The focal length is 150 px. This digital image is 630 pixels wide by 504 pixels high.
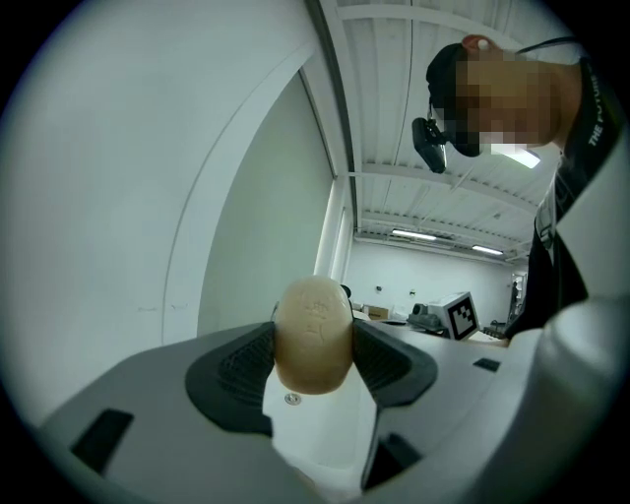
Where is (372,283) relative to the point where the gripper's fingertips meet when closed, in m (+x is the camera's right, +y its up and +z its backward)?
(1.922, -1.013, -4.407)

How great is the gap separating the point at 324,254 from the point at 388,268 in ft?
11.560

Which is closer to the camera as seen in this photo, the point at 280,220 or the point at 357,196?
the point at 280,220

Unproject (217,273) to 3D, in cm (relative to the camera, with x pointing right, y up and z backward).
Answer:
(-39.8, -9.3, -55.3)

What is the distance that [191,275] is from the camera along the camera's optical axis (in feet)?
0.934

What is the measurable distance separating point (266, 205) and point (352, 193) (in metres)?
2.431

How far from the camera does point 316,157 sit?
129.6cm

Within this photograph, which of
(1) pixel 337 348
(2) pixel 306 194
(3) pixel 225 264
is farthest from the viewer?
(2) pixel 306 194

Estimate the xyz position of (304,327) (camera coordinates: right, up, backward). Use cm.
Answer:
(-0.5, -4.9, -9.0)

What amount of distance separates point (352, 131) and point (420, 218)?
288.4 centimetres

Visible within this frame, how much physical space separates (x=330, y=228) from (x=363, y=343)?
6.049 ft

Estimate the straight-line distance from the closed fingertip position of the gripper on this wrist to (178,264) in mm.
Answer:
328

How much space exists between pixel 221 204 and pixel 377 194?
9.842 ft

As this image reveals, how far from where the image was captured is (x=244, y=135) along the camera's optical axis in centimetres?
34.4

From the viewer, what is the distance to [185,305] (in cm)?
27.0

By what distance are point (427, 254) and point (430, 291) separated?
1.217m

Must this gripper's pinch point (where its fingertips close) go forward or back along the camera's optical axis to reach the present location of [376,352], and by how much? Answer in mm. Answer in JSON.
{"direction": "back", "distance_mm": 43}

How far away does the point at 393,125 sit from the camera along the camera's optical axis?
1.237 meters

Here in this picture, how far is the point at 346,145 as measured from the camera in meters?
1.630

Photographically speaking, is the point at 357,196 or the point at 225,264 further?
the point at 357,196

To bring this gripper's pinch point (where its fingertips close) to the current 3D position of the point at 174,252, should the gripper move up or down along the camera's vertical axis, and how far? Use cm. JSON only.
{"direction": "up", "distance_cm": 5.0}

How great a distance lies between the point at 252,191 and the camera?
0.662m

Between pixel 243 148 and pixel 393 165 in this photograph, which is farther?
pixel 393 165

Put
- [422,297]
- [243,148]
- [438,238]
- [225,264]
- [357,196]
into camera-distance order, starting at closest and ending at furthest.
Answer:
[243,148] → [225,264] → [357,196] → [438,238] → [422,297]

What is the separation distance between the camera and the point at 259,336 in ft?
0.252

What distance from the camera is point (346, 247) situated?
11.066 ft

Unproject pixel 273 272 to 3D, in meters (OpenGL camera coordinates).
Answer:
(-0.264, -0.142, -0.967)
